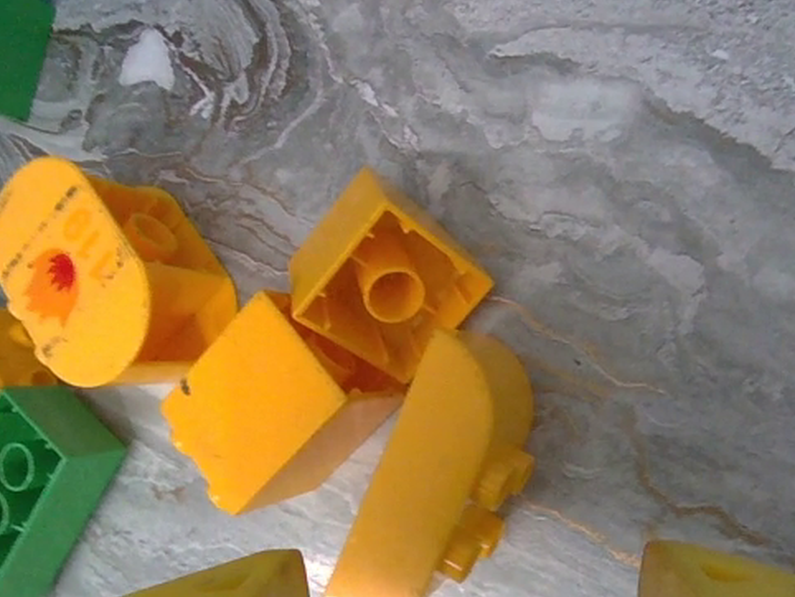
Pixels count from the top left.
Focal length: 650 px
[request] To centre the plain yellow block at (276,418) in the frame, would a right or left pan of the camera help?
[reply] left
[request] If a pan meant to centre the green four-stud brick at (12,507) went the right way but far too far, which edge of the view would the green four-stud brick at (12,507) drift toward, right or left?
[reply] right
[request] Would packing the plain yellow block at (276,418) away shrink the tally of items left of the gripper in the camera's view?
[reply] yes
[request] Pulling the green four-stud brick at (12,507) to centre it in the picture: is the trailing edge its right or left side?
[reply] left
